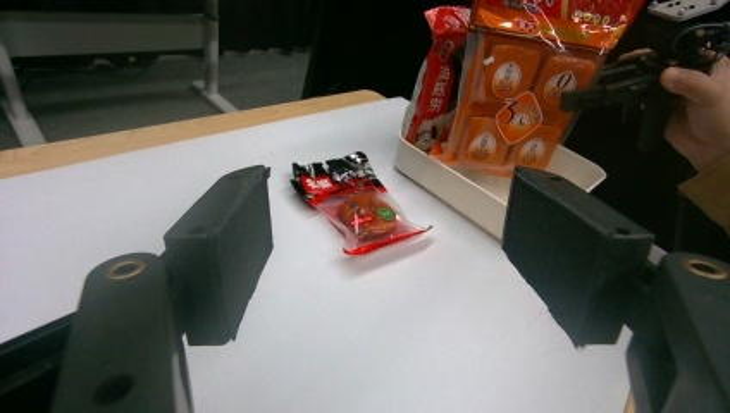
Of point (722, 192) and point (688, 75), point (688, 75) is higher.
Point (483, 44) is 19 cm above the tabletop.
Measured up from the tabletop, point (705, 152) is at 15 cm.
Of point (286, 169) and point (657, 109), point (286, 169) is lower.
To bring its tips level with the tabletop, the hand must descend 20 cm.
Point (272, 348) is 0 cm above the tabletop.
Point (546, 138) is 11 cm above the tabletop.
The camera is 26 cm above the tabletop.
